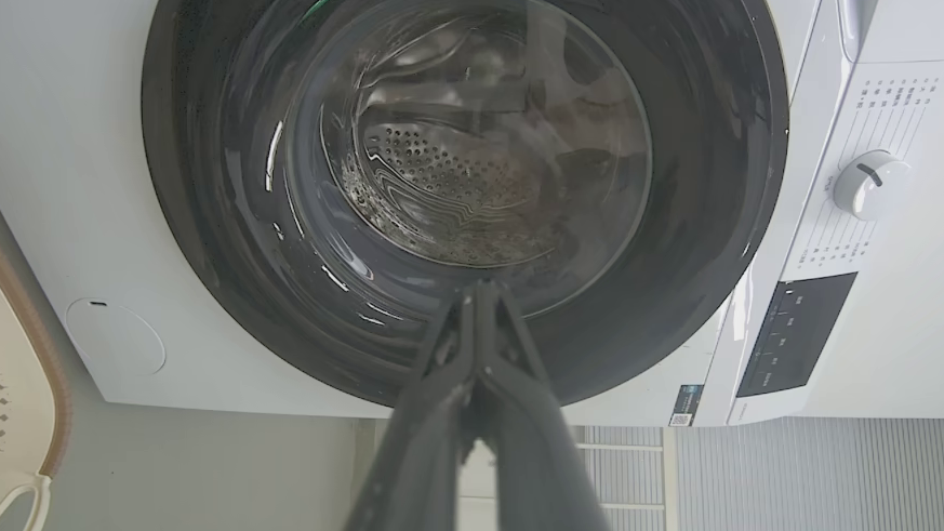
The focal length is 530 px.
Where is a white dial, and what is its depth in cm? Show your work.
Position in the image: (872, 184)
Edge pixels: (854, 214), (890, 154)
Span in pixels = √((890 − 854)² + (214 − 154)²) = 70 px
Physical span ≈ 5.5 cm
Depth = focal length × physical span ÷ span in pixels = 530 × 5.5 ÷ 70 = 41.6 cm
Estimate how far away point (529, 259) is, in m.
0.534
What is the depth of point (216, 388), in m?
0.606
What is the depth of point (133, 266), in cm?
52.0
